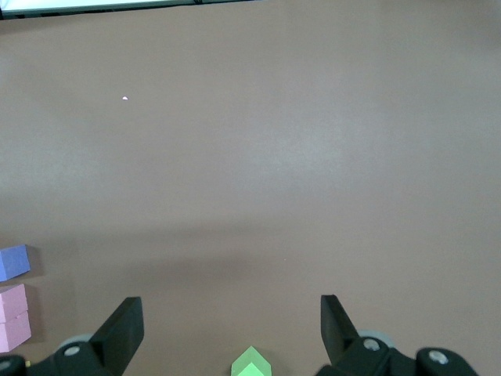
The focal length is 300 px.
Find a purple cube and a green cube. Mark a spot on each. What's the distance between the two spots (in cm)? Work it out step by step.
Purple cube: at (14, 262), depth ~ 62.9 cm
Green cube: at (250, 364), depth ~ 60.0 cm
Gap across the image ~ 53.3 cm
Depth gap = 62.9 - 60.0 = 2.9 cm
Straight-line distance = sqrt(gap across the image**2 + depth gap**2) = sqrt(53.3**2 + 2.9**2) = 53.4 cm
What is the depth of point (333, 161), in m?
0.630
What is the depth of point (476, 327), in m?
0.631
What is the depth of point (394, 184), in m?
0.627
